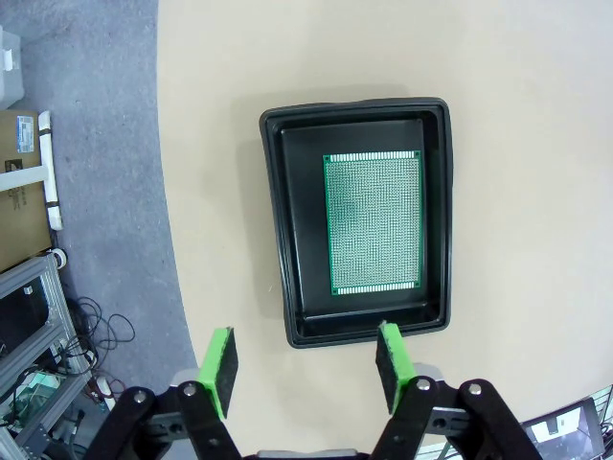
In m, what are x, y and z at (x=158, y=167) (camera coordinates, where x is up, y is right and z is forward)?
(0.234, -0.515, 1.110)

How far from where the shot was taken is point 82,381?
1.190 m

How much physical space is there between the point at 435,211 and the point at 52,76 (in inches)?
57.31

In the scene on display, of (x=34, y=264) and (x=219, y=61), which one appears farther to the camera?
(x=34, y=264)

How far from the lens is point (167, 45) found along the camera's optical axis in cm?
24.2

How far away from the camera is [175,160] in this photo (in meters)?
0.268

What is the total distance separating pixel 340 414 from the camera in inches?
13.42

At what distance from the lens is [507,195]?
0.911 ft

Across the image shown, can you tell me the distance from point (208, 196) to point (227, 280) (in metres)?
0.075

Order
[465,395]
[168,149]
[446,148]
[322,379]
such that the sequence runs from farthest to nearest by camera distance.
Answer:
[322,379] > [168,149] > [446,148] > [465,395]

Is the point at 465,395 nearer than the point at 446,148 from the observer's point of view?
Yes

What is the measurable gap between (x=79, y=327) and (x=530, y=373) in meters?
1.594

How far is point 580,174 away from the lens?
270 millimetres

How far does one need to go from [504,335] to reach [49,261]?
142.0cm

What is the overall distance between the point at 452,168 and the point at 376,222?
0.252ft

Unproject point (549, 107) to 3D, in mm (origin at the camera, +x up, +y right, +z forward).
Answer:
(120, 230, 254)

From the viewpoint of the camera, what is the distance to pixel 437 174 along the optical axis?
25.0cm

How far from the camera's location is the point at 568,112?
10.02 inches

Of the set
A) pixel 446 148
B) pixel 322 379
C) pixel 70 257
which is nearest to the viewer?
pixel 446 148

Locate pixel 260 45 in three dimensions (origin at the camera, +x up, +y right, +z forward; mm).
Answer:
(150, -37, 245)

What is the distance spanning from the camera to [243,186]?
275 millimetres

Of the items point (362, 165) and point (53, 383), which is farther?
point (53, 383)

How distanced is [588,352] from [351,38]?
1.544 feet
